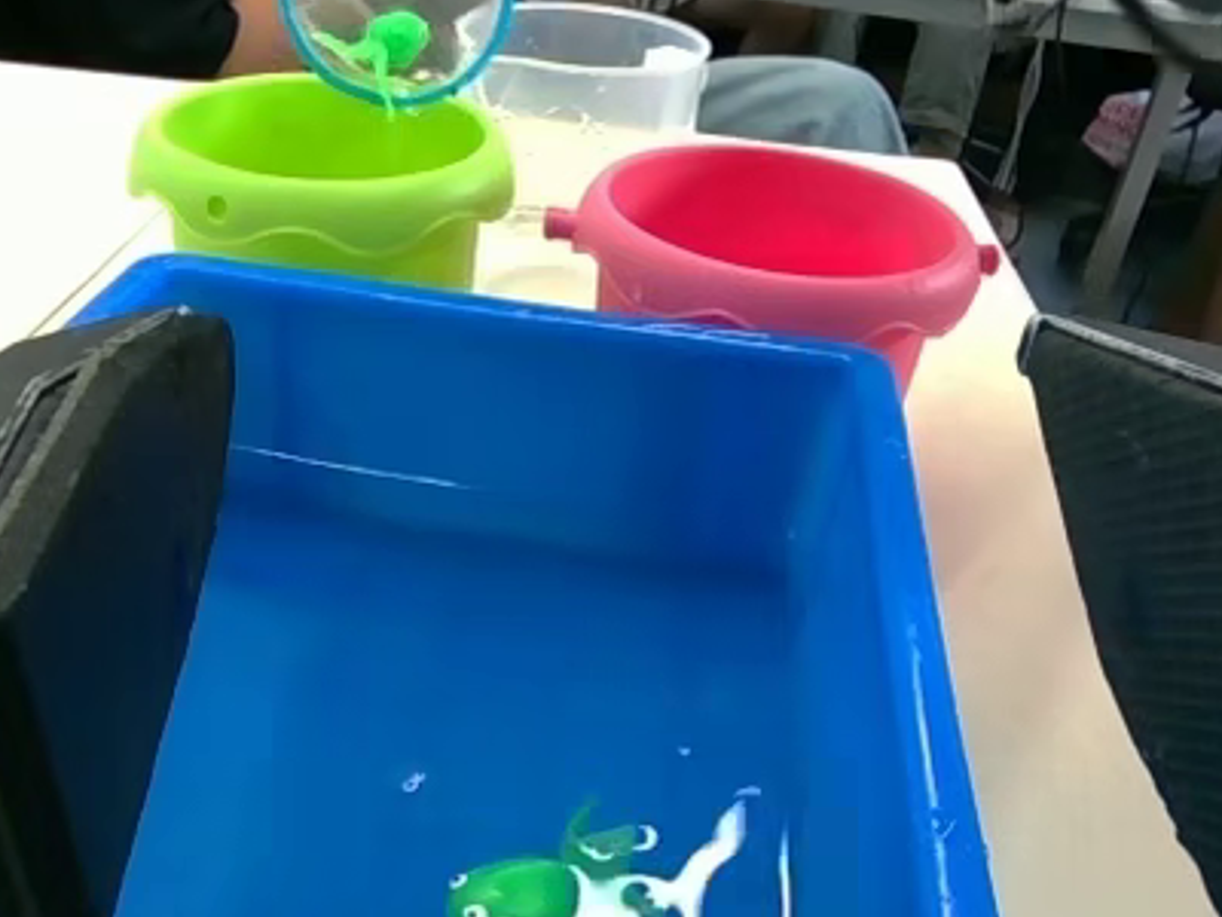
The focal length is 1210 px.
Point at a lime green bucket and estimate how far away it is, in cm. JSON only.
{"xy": [264, 148], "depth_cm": 39.2}
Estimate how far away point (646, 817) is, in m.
0.245
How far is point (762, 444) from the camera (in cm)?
30.2
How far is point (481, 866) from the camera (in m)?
0.231
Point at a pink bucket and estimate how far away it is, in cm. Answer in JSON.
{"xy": [771, 239], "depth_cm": 38.3}
